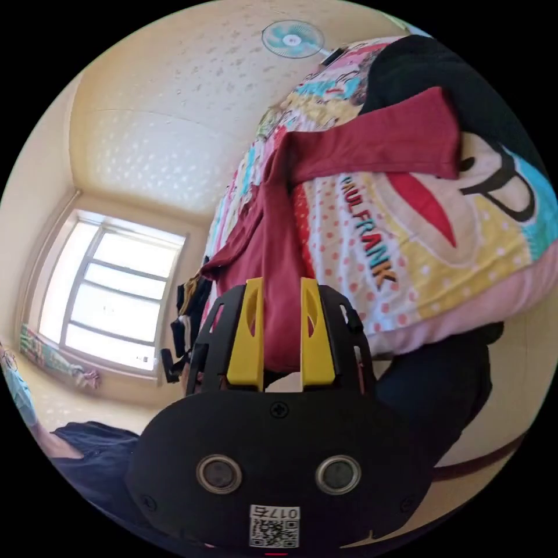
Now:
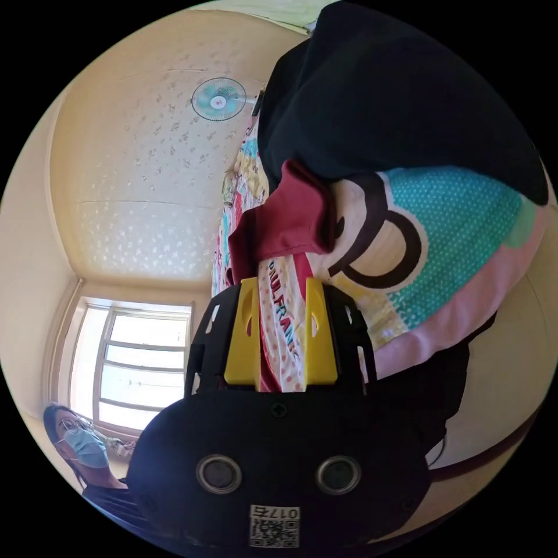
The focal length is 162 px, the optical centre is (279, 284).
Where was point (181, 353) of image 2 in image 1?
[163, 284]
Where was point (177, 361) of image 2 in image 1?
[157, 291]
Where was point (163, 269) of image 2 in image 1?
[166, 192]
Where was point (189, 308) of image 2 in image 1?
[183, 239]
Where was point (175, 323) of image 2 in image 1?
[163, 251]
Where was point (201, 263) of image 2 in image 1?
[209, 194]
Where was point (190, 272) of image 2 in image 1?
[194, 202]
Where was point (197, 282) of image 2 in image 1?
[198, 214]
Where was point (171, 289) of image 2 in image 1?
[169, 215]
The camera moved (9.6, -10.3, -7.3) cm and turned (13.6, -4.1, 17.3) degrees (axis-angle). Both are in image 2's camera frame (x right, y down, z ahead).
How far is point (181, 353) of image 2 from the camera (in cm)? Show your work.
In image 1: (163, 284)
Lens distortion: too large to triangulate
Estimated depth ~ 205.2 cm
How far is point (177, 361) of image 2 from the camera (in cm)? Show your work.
In image 1: (157, 291)
Lens distortion: too large to triangulate
Estimated depth ~ 196.2 cm
